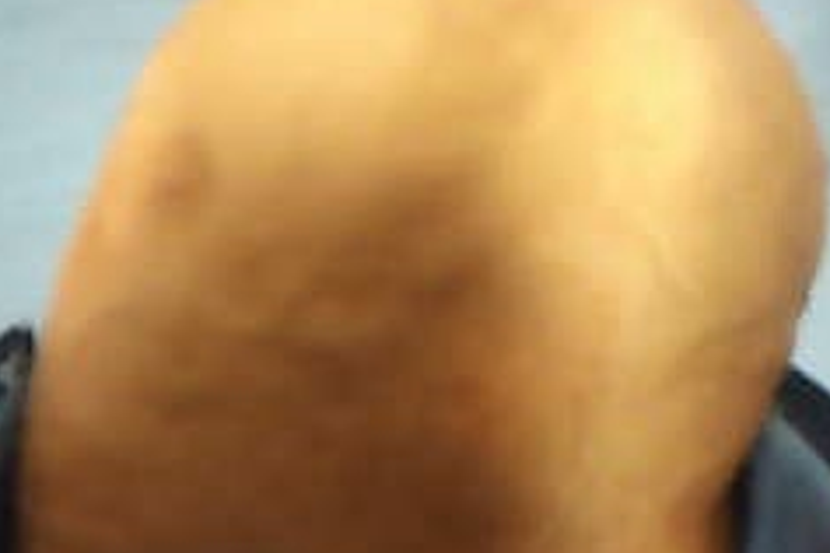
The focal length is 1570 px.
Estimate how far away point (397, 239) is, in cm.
9.7
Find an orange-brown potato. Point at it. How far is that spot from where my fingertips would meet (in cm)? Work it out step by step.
Where the fingertips would meet: at (394, 365), depth ≈ 13.4 cm
Orange-brown potato: at (443, 260), depth ≈ 9.7 cm
Ahead = object depth - fingertip depth = 9.7 - 13.4 = -3.7 cm
Right of the fingertips ≈ 0.3 cm
Down from the fingertips ≈ -1.4 cm
Straight-line distance = √(ahead² + right² + down²) = √((-3.7)² + 0.3² + (-1.4)²) = 4.0 cm
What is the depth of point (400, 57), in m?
0.099
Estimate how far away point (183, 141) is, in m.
0.103
